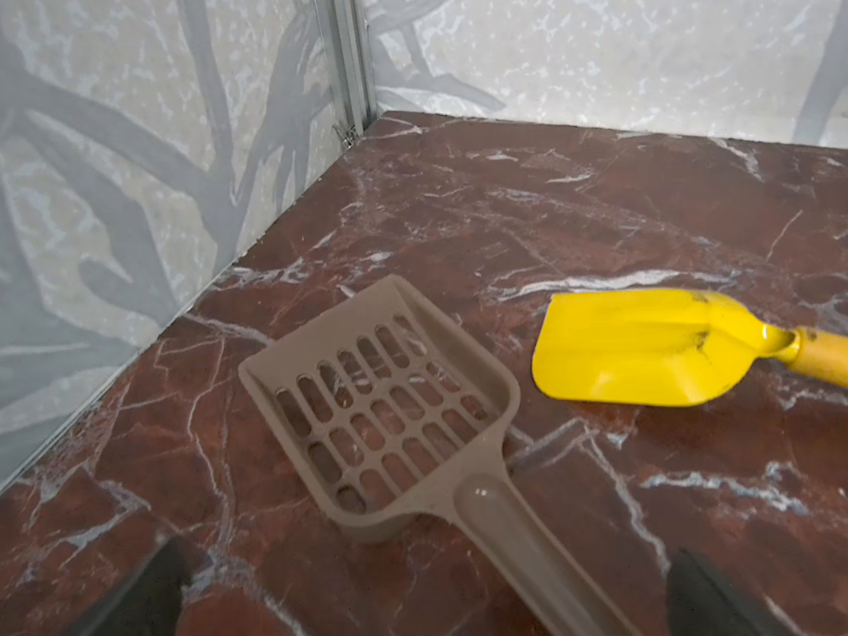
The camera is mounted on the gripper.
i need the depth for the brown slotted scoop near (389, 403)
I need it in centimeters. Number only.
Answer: 22.4
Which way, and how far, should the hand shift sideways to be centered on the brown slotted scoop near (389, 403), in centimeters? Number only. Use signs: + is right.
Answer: -1.3
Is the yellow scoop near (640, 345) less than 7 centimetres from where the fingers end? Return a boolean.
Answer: false
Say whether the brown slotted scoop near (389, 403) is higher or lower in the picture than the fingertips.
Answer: higher
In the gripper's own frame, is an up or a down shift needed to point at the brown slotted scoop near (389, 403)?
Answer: down
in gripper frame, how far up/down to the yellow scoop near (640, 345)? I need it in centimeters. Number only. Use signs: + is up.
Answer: -2.5
